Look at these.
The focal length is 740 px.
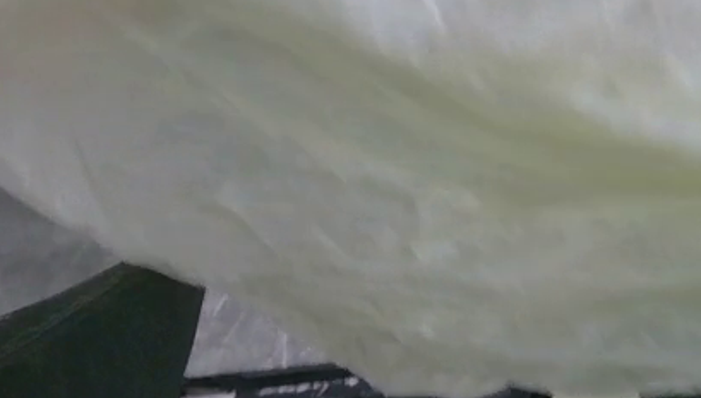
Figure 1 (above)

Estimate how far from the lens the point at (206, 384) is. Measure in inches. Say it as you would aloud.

Fourteen inches.

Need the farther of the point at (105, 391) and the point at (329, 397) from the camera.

The point at (329, 397).

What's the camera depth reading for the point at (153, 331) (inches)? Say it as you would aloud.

Five inches.

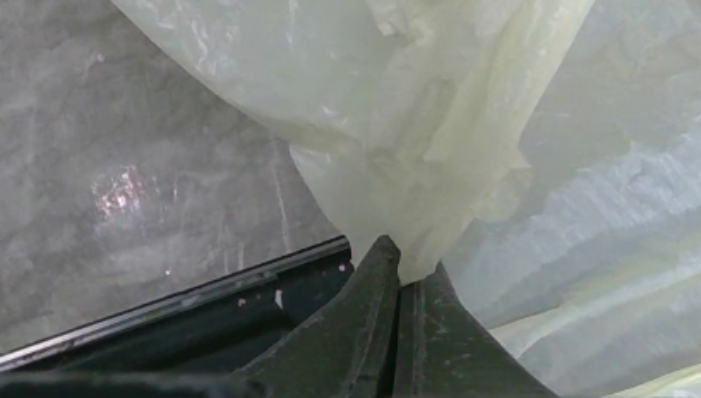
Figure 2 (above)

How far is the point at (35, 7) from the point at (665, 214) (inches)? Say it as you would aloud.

Eight inches.

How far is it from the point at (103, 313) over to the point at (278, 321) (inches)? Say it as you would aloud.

Two inches.

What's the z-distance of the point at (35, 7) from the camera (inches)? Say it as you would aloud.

Nine inches.

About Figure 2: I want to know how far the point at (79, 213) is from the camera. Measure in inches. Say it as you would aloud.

Nine inches.

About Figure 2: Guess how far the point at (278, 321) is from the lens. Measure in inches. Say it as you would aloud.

Eleven inches.

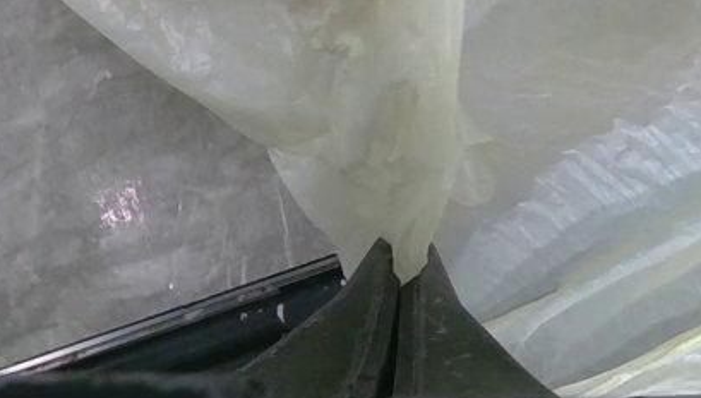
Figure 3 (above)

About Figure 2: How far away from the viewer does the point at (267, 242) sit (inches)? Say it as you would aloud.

Ten inches.

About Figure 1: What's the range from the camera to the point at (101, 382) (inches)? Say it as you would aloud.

Four inches.

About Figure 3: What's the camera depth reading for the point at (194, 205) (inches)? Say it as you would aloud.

Ten inches.

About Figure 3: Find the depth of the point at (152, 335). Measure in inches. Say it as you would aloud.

Ten inches.

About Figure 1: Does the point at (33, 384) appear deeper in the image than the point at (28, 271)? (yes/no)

No.

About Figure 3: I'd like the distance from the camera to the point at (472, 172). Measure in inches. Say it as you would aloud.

Ten inches.

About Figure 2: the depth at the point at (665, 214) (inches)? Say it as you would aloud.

Nine inches.

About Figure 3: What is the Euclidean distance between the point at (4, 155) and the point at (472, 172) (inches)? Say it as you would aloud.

Six inches.

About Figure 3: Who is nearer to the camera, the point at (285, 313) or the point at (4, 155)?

The point at (4, 155).

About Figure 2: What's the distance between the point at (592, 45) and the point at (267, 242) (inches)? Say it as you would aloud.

Five inches.

